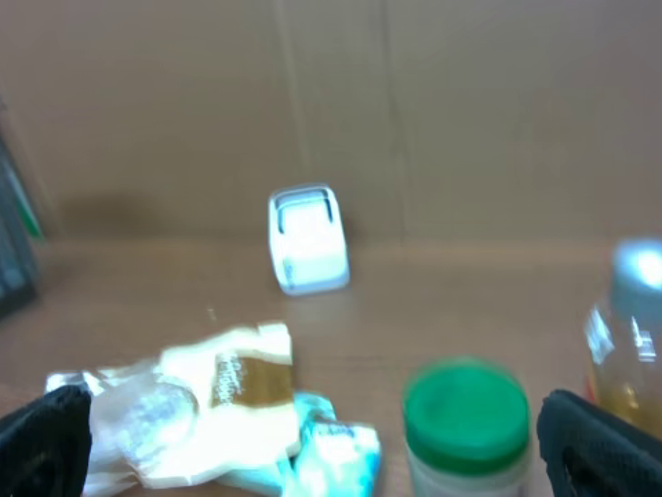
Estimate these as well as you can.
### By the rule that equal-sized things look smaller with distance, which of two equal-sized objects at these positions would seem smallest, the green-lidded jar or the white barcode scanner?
the white barcode scanner

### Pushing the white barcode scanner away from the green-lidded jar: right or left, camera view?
left

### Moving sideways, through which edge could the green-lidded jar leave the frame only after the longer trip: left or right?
left

